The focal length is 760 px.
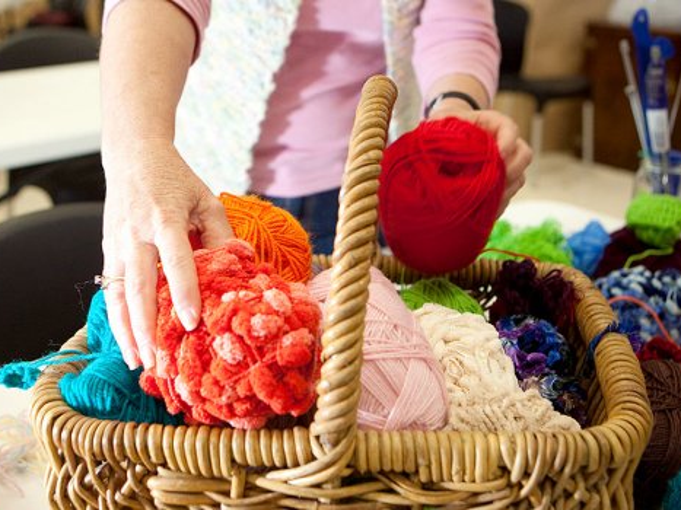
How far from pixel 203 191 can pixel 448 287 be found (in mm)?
265

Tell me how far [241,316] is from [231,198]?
195mm

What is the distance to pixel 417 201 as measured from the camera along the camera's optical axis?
686mm

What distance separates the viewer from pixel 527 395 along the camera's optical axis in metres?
0.57

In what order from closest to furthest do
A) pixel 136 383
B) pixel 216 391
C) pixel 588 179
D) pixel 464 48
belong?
1. pixel 216 391
2. pixel 136 383
3. pixel 464 48
4. pixel 588 179

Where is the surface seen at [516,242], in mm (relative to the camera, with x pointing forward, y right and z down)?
(977, 223, -16)

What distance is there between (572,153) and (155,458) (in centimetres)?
381

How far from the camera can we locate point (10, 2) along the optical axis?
422 cm

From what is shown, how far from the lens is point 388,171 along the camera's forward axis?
0.70 m

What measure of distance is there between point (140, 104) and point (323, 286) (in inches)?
8.5

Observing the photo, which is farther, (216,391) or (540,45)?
(540,45)

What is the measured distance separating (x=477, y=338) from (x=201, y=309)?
229 mm

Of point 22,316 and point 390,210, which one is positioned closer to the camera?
point 390,210

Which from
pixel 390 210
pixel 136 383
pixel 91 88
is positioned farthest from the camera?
pixel 91 88

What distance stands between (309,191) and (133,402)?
1.69ft

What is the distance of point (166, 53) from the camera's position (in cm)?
68

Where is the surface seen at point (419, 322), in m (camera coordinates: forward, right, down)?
(0.60, 0.06, 0.05)

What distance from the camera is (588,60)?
3.75m

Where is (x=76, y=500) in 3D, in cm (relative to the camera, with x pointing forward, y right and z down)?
(51, -18, 17)

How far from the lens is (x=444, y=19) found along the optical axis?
910 millimetres

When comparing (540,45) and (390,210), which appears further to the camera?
(540,45)

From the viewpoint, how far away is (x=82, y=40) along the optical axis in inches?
93.4

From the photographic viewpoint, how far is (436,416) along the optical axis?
522mm
